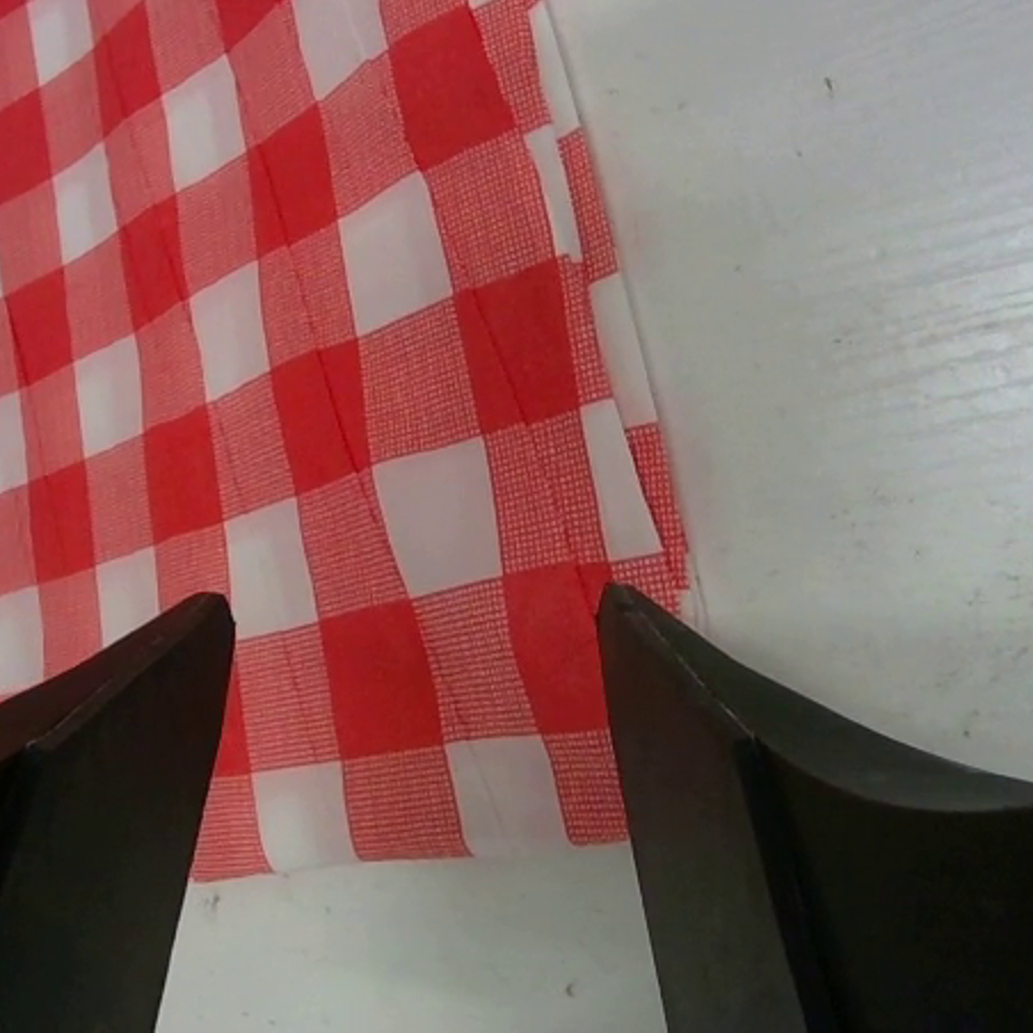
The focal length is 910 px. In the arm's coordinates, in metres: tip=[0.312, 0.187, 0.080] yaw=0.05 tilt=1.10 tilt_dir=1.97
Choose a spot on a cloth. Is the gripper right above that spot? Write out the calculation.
Cloth: pixel (158, 268)
Spot straight below the gripper: (544, 604)
Gap right in the image ≈ -0.118 m
Gap up in the image ≈ 0.096 m
Image right, in the arm's axes = (cos(yaw), sin(yaw)) = (cos(0.05), sin(0.05)) = (0.999, 0.050)
Image up, in the arm's axes = (-sin(yaw), cos(yaw)) = (-0.050, 0.999)
Move = gap right × image right + gap up × image up = -0.118 × (0.999, 0.050) + 0.096 × (-0.050, 0.999) = (-0.123, 0.090) m
Goal = tip + move = (0.312, 0.187) + (-0.123, 0.090) = (0.189, 0.277) m
Length of the move = √((-0.123)² + 0.090²) = 0.152 m
Lined up (within 0.02 m)? 0.152 ≥ 0.02, so no
